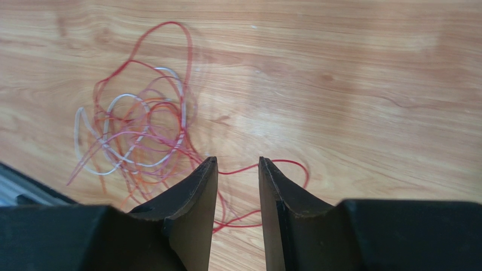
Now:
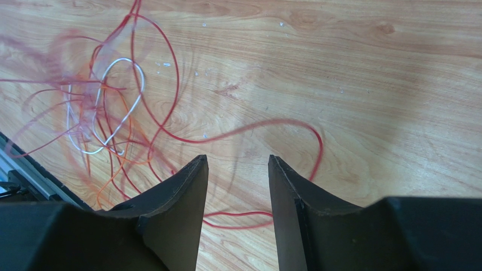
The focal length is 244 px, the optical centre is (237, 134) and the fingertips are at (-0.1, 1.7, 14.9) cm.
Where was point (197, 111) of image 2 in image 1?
[198, 135]
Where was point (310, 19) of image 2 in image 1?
[277, 69]
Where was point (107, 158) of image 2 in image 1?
[122, 177]
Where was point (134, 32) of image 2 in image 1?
[136, 73]
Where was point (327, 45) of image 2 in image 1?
[291, 87]
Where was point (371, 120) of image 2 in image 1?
[324, 137]
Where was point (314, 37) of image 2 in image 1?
[281, 81]
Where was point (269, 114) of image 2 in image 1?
[255, 136]
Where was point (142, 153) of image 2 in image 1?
[155, 171]
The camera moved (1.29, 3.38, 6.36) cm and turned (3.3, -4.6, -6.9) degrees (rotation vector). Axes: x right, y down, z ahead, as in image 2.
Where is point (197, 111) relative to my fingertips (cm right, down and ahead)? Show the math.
In image 1: (198, 135)
Lens distortion: small
With the camera's turn undone = (198, 135) rotated by (-3.3, 4.6, 6.9) degrees = (217, 145)
Disparity in y = 145 - 111 = 34 px
Pixels from centre = 145 - 134 = 11 px
Depth = (focal length × move down - pixels from centre × move ahead) / disparity = (244 × 3.38 - 11 × 6.36) / 34 = (824.72 - 69.96) / 34 = 754.76 / 34 = 22.2 cm
Right of the camera = (x - centre x) × depth / focal length = (197 - 237) × 22.2 / 244 = -3.6 cm
Down from the camera = (y - centre y) × depth / focal length = (111 - 134) × 22.2 / 244 = -2.1 cm
From the fingertips = (right, down, depth) - fingertips = (-3.6, -2.1, 22.2) - (-0.1, 1.7, 14.9) = (-3.5, -3.8, 7.3) cm
Between the fingers? no
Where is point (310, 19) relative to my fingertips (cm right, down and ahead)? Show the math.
In image 1: (277, 69)
Lens distortion: small
With the camera's turn undone = (277, 69) rotated by (-3.3, 4.6, 6.9) degrees = (303, 89)
Disparity in y = 89 - 19 = 70 px
Pixels from centre = 89 - 134 = -45 px
Depth = (focal length × move down - pixels from centre × move ahead) / disparity = (244 × 3.38 - (-45) × 6.36) / 70 = (824.72 - (-286.2)) / 70 = 1110.92 / 70 = 15.9 cm
Right of the camera = (x - centre x) × depth / focal length = (310 - 237) × 15.9 / 244 = 4.8 cm
Down from the camera = (y - centre y) × depth / focal length = (19 - 134) × 15.9 / 244 = -7.5 cm
From the fingertips = (right, down, depth) - fingertips = (4.8, -7.5, 15.9) - (-0.1, 1.7, 14.9) = (4.9, -9.2, 1.0) cm
Between the fingers? no
